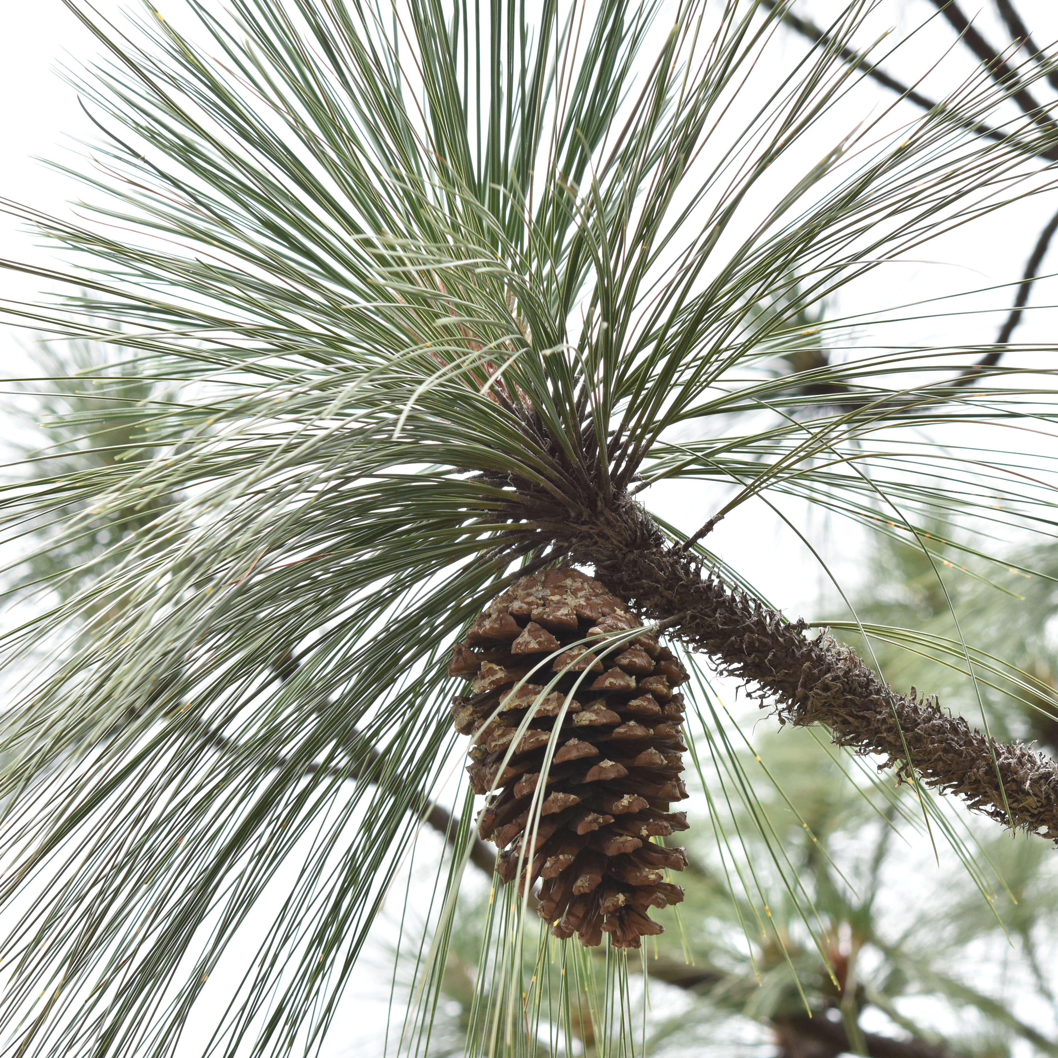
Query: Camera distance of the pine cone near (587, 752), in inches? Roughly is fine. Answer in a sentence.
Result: From where the picture was taken, the pine cone near (587, 752) is about 18 in away.
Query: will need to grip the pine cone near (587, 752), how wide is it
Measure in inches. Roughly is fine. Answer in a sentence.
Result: The width of the pine cone near (587, 752) is 2 in.
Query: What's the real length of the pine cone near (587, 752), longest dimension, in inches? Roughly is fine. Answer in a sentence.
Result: At its longest, the pine cone near (587, 752) measures roughly 4 in.
